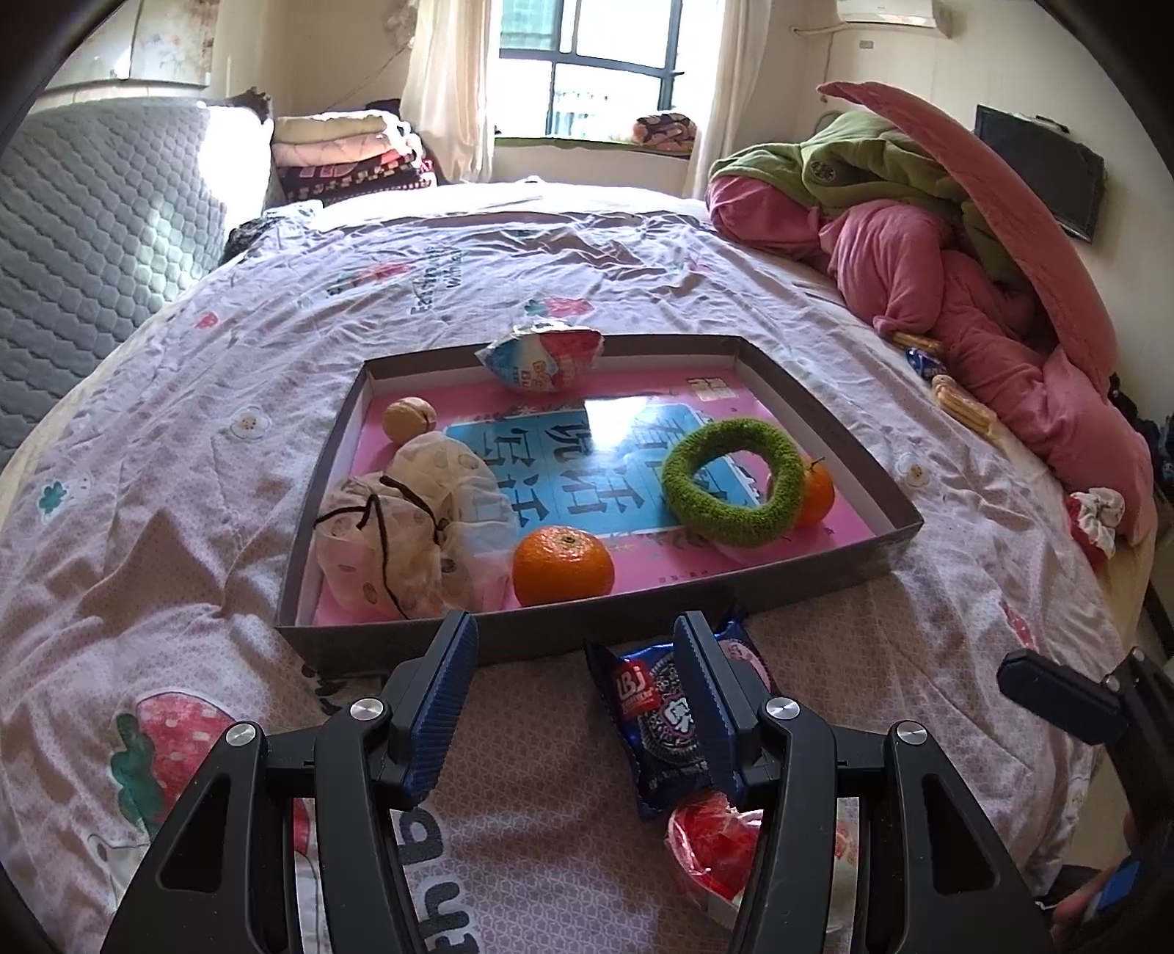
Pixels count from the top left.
The longest side of the snack packet @ (544,356) is approximately 8cm.
The photo places the lilac strawberry-print sheet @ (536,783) at a depth of 13cm.
The distance between the lens and the snack packet @ (544,356) is 27cm.
